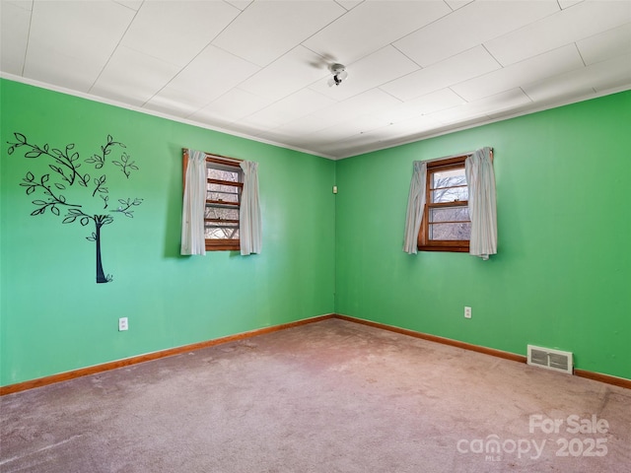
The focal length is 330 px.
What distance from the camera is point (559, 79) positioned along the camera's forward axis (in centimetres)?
265

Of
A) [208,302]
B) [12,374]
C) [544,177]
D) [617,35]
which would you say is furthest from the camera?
[208,302]

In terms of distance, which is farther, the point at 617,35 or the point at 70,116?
the point at 70,116

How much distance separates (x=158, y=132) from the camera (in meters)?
3.45

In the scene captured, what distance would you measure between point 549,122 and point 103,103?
4.31m

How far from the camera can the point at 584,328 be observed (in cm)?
298

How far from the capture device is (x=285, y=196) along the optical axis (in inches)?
181

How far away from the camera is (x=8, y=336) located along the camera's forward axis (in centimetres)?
263

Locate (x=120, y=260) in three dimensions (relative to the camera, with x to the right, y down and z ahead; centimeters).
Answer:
(-190, 24, 319)

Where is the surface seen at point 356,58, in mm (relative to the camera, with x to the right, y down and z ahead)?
(296, -1285, 2357)

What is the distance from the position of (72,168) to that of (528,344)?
15.3 feet

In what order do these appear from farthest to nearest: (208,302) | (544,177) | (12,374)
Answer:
(208,302) → (544,177) → (12,374)

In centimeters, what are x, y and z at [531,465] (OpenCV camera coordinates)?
(117, 124, 177)

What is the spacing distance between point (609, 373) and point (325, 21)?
11.9 ft

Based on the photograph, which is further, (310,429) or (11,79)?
(11,79)

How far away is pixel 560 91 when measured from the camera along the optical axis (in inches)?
113

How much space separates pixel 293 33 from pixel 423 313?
3.40 meters

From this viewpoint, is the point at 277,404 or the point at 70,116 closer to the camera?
the point at 277,404

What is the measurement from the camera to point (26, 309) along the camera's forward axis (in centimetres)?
271

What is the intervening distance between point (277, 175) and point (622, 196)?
3.63 m

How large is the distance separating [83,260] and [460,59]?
3.56m

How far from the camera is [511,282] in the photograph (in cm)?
342

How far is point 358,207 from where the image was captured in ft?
16.1
